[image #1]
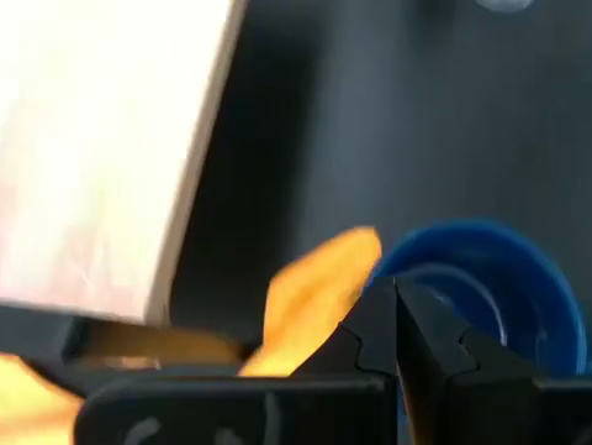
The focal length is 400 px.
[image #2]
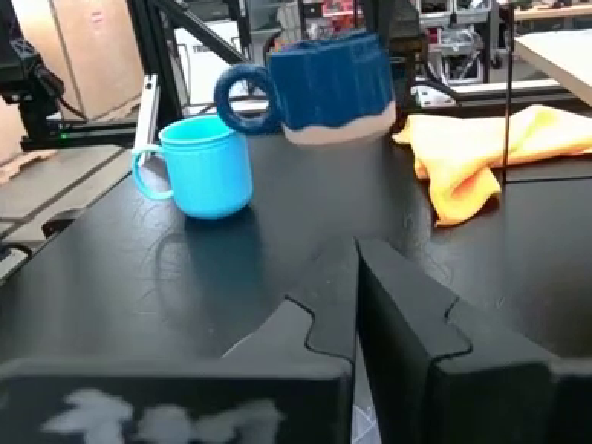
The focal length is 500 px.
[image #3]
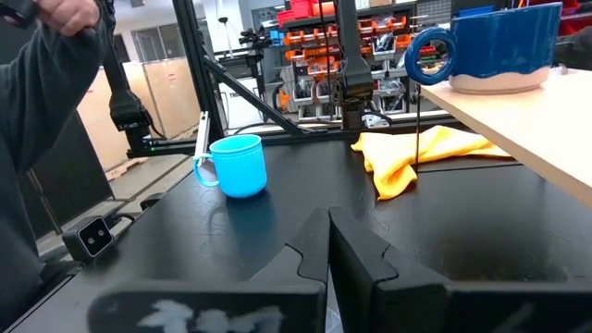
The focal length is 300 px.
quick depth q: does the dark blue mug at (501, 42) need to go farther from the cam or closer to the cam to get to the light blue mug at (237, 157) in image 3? Farther
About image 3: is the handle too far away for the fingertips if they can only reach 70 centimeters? Nope
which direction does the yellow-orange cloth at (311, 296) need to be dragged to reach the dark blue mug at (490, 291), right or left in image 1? Right
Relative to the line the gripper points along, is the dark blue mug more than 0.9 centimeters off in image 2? Yep
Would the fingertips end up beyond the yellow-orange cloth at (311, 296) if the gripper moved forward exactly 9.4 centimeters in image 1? Nope
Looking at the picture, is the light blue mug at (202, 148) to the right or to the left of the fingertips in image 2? Left
